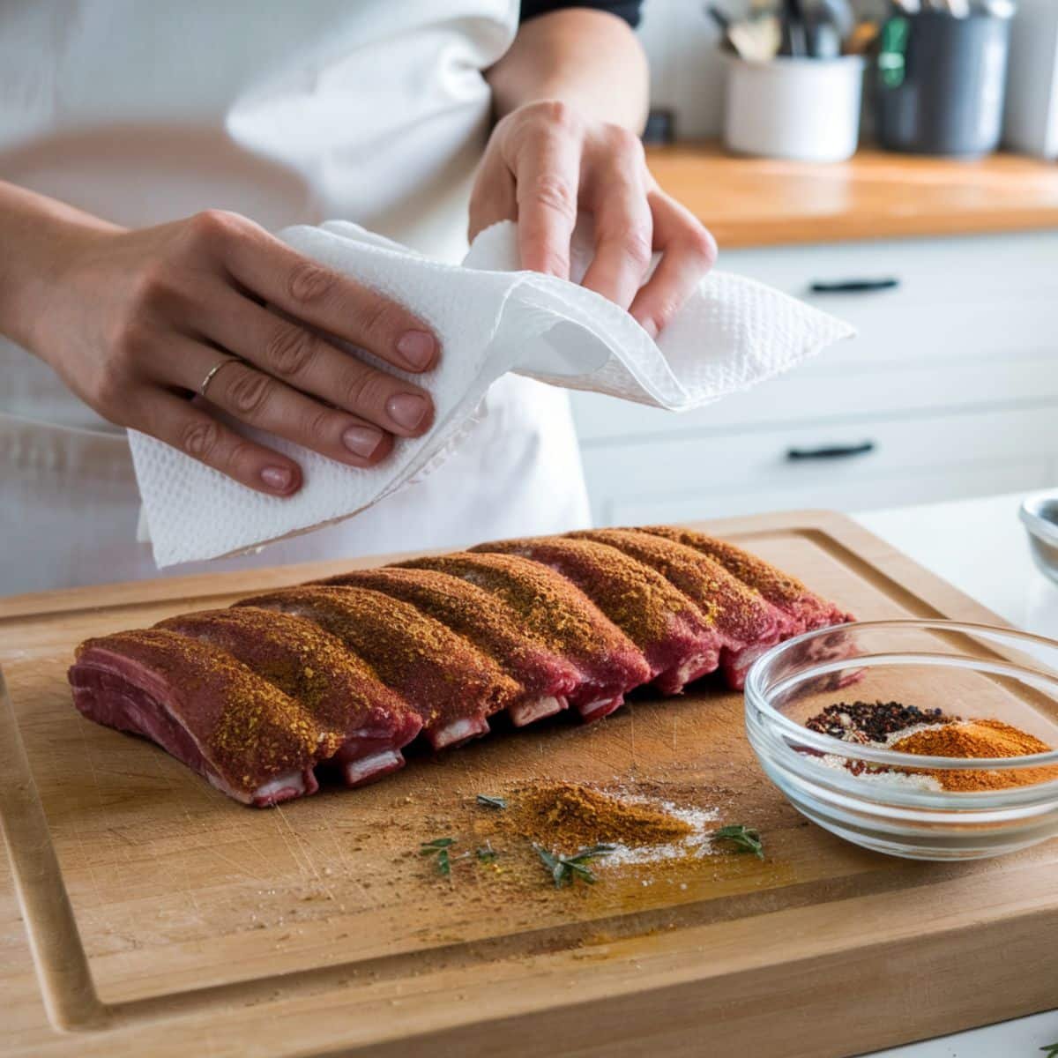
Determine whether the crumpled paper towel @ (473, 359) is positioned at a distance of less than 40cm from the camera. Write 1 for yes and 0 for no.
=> 0
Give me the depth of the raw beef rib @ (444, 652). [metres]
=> Roughly 0.988m
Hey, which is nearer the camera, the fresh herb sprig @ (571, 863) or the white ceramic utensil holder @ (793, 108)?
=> The fresh herb sprig
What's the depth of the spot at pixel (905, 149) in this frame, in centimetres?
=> Roughly 218.6cm
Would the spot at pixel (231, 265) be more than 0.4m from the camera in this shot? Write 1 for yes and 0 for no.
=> 1
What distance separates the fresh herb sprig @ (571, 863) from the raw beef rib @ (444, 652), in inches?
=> Roughly 5.4in
